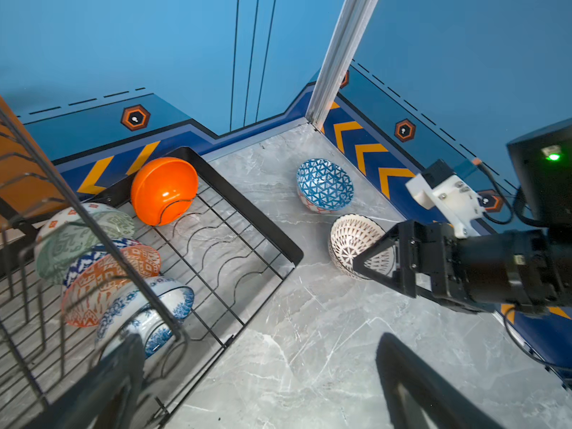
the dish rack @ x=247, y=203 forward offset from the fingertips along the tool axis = 30.6cm
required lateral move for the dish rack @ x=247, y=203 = Left
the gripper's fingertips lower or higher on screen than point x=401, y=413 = Higher
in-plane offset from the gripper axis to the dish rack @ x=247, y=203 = 2.0cm to the left; 8.3cm down
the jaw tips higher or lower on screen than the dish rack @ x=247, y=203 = Lower
